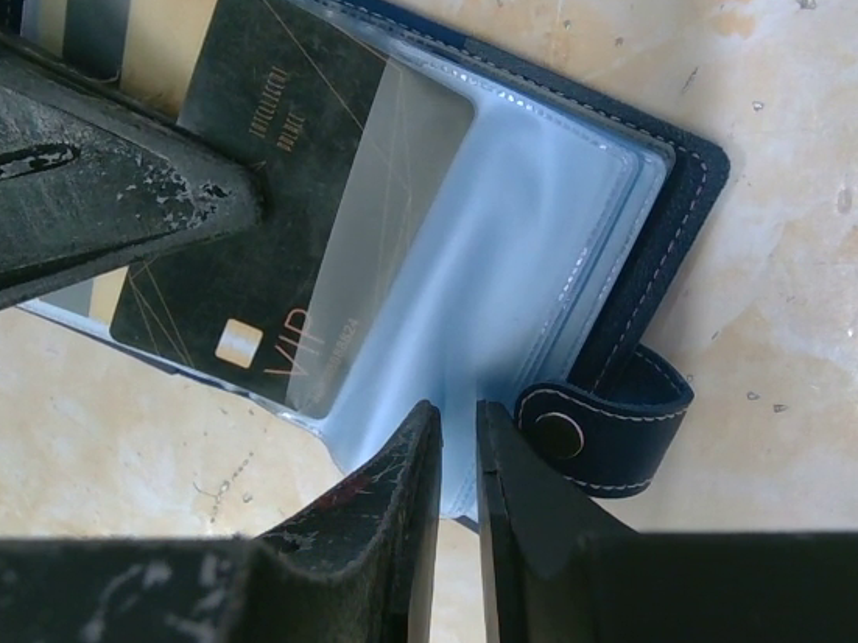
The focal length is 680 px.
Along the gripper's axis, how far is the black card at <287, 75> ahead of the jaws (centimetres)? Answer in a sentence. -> To be level with the black card at <287, 75>, the gripper must still advance 4.5 cm.
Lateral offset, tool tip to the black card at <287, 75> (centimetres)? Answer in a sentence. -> Seen from the wrist camera, the black card at <287, 75> is offset from the fingertips by 3.5 cm left.
